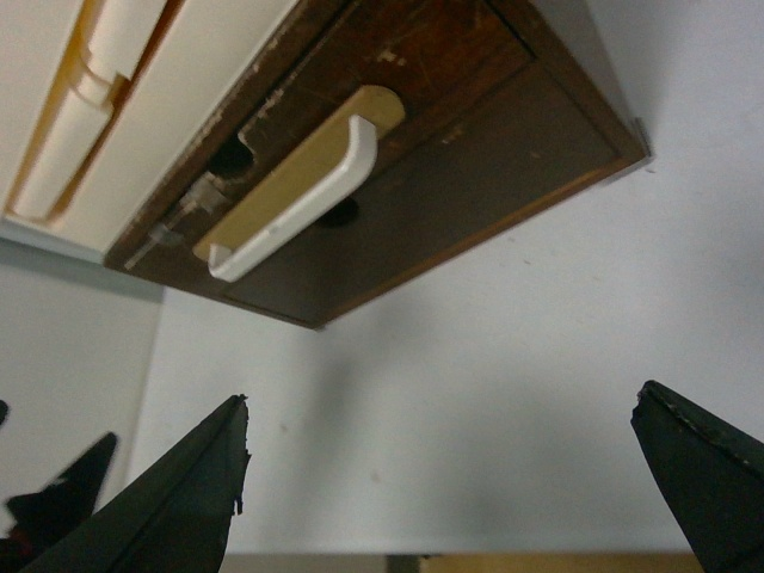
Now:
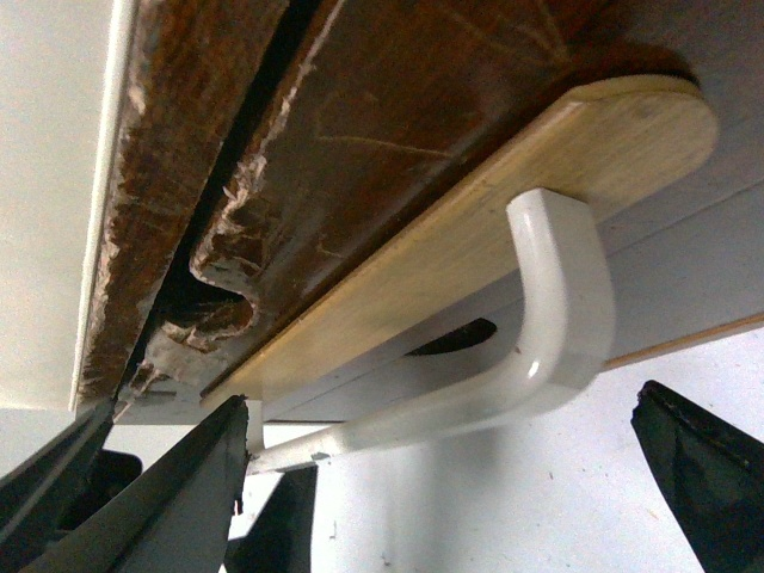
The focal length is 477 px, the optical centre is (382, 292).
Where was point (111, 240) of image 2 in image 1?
[221, 114]
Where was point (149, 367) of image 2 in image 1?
[186, 202]
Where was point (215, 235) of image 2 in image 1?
[257, 119]
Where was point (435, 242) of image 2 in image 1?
[328, 134]
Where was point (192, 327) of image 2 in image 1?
[219, 176]
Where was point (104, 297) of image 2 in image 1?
[200, 143]
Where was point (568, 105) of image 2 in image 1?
[362, 92]
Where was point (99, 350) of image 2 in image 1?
[173, 180]
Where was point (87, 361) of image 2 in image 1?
[161, 189]
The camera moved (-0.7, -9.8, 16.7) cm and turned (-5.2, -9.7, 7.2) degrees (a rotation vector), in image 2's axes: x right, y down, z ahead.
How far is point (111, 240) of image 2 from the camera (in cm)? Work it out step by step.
Match in image 1: (221, 114)
Lens distortion: small
With the camera's turn undone = (221, 114) rotated by (5.2, 9.7, -7.2) degrees = (279, 89)
Shift in x = 279 − 111 = 168 px
Pixels from centre = 279 − 382 = -103 px
Depth = (focal length × move right − pixels from centre × move ahead) / shift = (477 × (-0.7) − (-103) × 16.7) / 168 = (-333.9 − (-1720.1)) / 168 = 1386.2 / 168 = 8.3 cm
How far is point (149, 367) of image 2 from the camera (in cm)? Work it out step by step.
Match in image 1: (186, 202)
Lens distortion: small
With the camera's turn undone = (186, 202) rotated by (5.2, 9.7, -7.2) degrees = (260, 182)
Shift in y = 182 − 367 = -185 px
Pixels from centre = 182 − 292 = -110 px
Depth = (focal length × move down − pixels from centre × move ahead) / shift = (477 × (-9.8) − (-110) × 16.7) / (-185) = (-4674.6 − (-1837)) / (-185) = -2837.6 / (-185) = 15.3 cm
